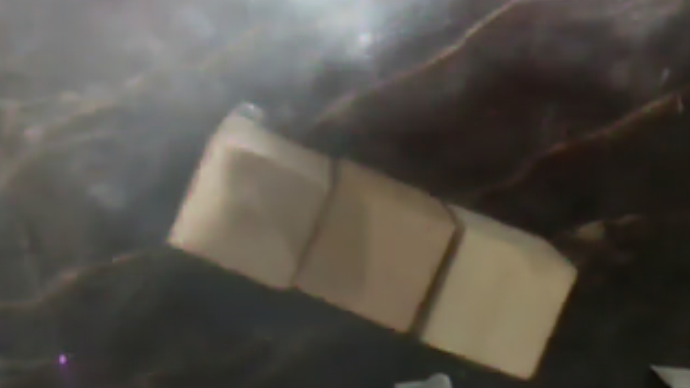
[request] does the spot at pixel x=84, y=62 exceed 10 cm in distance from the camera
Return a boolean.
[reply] true
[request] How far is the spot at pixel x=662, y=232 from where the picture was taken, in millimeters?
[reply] 266
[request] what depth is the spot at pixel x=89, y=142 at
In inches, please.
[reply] 10.1
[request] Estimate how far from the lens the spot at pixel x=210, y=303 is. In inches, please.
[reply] 10.5
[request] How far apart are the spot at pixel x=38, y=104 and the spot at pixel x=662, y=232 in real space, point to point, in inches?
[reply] 6.6
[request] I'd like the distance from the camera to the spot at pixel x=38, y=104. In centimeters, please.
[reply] 25.5
